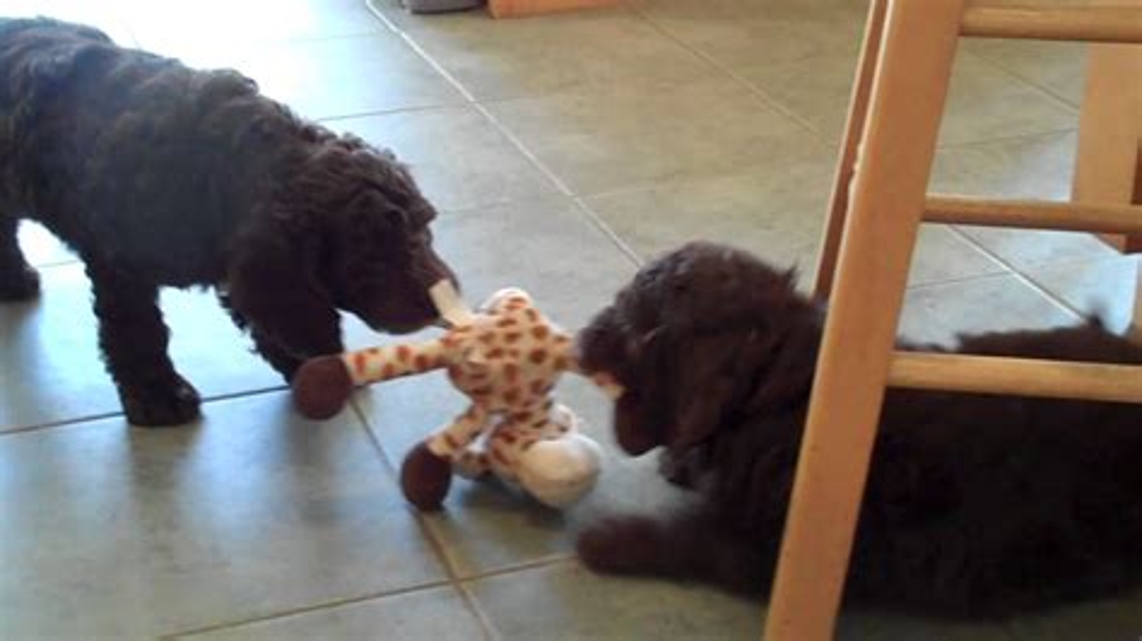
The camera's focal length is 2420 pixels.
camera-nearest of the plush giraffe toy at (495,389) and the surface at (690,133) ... plush giraffe toy at (495,389)
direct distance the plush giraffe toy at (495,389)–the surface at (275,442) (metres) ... 0.24
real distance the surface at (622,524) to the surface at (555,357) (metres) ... 0.13
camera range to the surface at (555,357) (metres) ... 1.76
